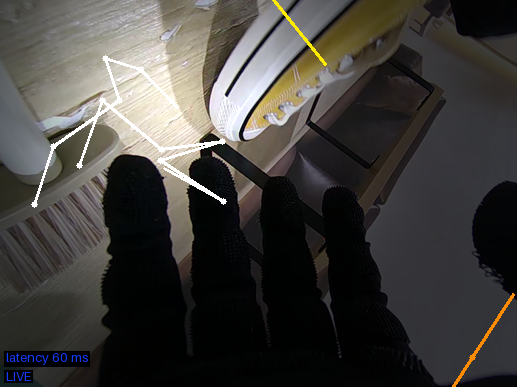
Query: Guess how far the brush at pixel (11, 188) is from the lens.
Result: 141 mm
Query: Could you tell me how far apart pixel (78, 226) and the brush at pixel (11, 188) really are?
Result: 49 mm
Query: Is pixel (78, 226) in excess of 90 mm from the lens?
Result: yes
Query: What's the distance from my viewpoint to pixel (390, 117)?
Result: 653 mm
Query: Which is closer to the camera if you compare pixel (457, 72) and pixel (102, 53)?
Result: pixel (102, 53)
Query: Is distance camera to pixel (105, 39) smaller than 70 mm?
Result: no
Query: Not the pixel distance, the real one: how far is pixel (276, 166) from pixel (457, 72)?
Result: 574 mm
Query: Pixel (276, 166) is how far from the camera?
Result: 583 mm
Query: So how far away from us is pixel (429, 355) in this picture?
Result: 436 mm
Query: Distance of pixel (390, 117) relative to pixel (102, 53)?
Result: 641 mm
